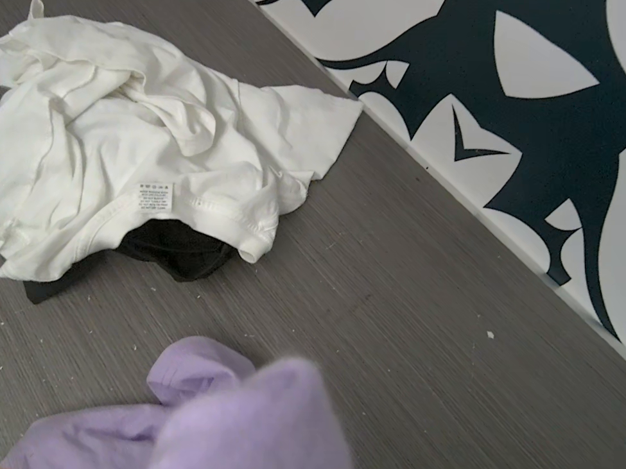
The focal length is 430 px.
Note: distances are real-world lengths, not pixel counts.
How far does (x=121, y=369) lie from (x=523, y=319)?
1.330ft

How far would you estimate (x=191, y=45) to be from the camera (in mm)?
575

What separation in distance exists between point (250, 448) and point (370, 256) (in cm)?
38.2

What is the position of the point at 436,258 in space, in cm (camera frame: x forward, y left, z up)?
(50.0, -13.1, -2.5)

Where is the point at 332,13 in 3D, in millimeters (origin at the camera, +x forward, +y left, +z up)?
(615, -22, 295)

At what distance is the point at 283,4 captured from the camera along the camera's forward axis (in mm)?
668

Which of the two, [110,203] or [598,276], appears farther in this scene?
[598,276]

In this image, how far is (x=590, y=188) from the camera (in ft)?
1.61

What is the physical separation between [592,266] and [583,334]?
0.07 meters

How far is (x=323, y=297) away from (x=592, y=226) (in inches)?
11.88

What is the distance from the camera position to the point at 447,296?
0.48 m

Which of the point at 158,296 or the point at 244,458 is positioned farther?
the point at 158,296

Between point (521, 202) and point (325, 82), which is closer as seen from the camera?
point (521, 202)

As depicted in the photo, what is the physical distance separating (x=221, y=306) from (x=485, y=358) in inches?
10.38

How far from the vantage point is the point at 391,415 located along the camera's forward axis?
1.296 ft

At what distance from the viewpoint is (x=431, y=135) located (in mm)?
590

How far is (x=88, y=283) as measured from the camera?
0.37 metres

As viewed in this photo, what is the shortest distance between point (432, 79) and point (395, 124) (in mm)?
81

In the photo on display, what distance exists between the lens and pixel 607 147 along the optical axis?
465 mm

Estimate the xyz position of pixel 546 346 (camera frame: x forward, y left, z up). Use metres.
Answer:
(0.480, -0.233, -0.107)

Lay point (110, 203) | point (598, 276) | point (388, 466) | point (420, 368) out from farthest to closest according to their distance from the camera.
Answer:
1. point (598, 276)
2. point (420, 368)
3. point (388, 466)
4. point (110, 203)

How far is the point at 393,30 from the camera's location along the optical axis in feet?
1.85

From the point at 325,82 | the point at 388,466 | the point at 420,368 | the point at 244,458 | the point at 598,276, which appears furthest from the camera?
the point at 325,82
